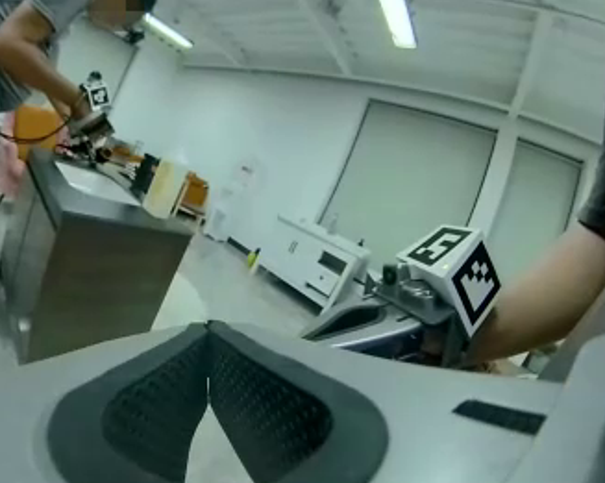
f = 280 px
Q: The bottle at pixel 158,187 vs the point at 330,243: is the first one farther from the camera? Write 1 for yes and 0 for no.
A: 0
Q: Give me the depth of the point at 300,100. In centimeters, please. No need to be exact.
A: About 370 cm.
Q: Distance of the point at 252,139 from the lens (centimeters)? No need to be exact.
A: About 396 cm.
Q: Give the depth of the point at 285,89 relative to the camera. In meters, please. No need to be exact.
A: About 3.78 m.
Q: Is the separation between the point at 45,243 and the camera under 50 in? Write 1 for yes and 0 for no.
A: 1
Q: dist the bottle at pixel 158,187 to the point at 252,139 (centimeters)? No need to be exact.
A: About 339 cm.
